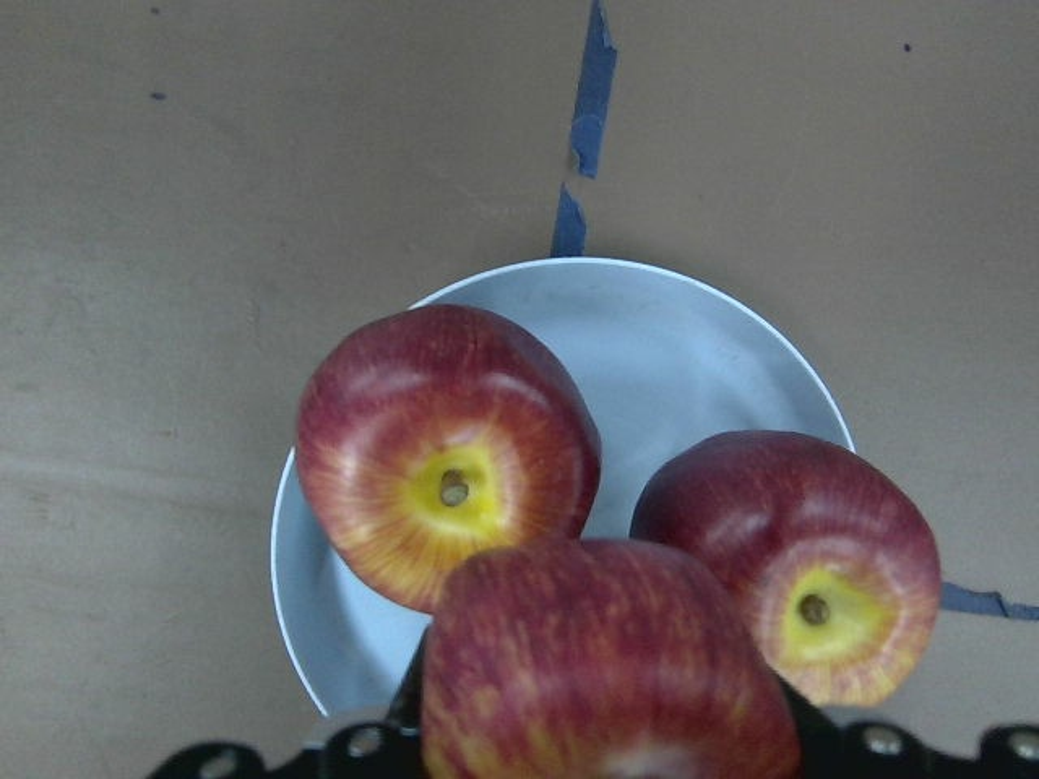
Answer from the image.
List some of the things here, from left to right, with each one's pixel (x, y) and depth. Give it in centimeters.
1. blue tape: [569, 236], 23.4 cm
2. blue tape: [599, 59], 22.6 cm
3. light blue bowl: [663, 361], 23.7 cm
4. blue tape: [955, 598], 26.4 cm

